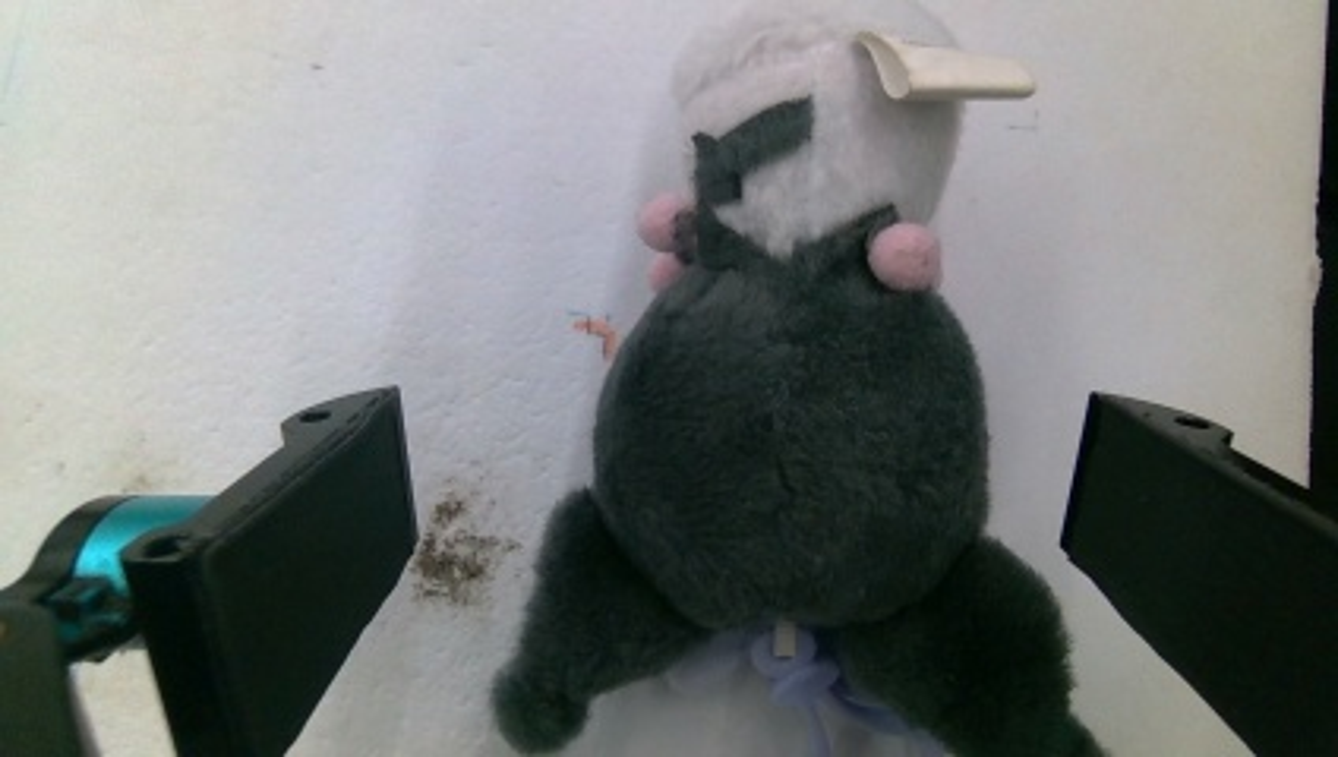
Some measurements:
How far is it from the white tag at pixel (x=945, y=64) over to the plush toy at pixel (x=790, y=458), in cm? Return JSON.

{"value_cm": 5.6}

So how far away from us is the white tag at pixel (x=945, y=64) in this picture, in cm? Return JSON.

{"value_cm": 9.0}

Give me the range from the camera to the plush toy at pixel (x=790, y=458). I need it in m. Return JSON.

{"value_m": 0.093}

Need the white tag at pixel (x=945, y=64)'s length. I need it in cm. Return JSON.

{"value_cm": 2.2}

